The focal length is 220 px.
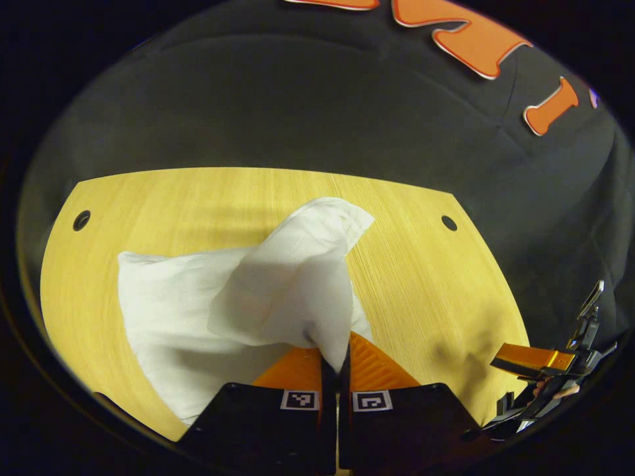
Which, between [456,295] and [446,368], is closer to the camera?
[446,368]

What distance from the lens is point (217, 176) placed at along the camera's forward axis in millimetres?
337

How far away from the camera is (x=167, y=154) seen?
28.3cm

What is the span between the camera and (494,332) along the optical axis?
10.96 inches

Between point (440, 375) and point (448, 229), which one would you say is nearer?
point (440, 375)

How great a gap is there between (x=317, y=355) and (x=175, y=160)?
0.41 meters

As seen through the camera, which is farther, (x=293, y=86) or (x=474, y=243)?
(x=474, y=243)

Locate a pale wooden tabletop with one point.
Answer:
(191, 198)

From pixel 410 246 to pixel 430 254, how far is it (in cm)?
5.0

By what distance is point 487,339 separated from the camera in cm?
26.4

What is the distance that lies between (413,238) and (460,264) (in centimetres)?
13.3

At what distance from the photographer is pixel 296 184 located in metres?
0.37

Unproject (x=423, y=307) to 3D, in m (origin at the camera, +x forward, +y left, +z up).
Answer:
(0.281, -0.161, -0.122)

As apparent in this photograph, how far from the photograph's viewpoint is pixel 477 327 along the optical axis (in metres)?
0.28

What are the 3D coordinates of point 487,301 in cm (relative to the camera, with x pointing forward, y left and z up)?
(32.7, -36.4, -15.5)

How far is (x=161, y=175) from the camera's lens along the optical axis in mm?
309

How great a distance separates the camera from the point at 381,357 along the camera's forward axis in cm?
9.3

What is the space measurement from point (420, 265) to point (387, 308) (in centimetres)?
12.1
